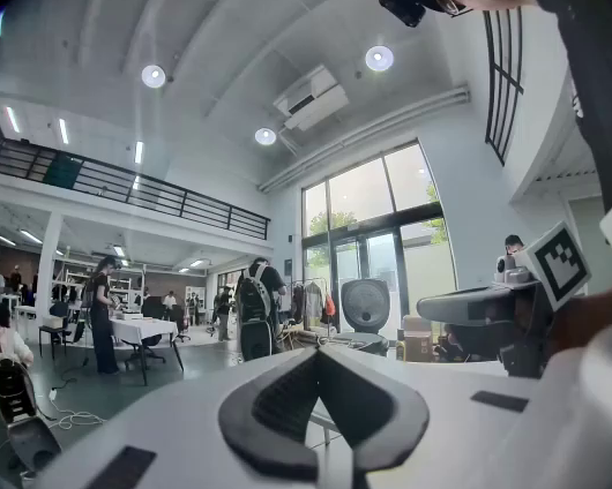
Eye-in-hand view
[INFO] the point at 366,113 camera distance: 12.4 feet
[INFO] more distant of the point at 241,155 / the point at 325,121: The point at 241,155
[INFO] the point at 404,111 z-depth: 9.7 feet
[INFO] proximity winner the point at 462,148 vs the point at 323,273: The point at 462,148
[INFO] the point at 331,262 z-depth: 13.9 feet
